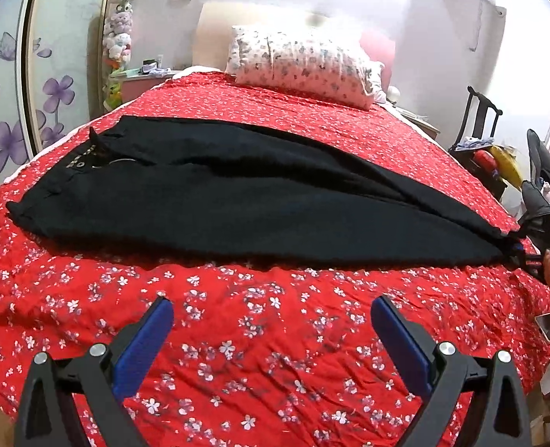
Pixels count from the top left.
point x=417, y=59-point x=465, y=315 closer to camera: point x=465, y=315
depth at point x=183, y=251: 8.0 inches
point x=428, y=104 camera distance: 64.7 inches
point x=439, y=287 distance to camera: 8.9 inches
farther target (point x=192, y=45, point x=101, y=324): point x=192, y=45
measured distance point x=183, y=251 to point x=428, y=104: 91.8 inches
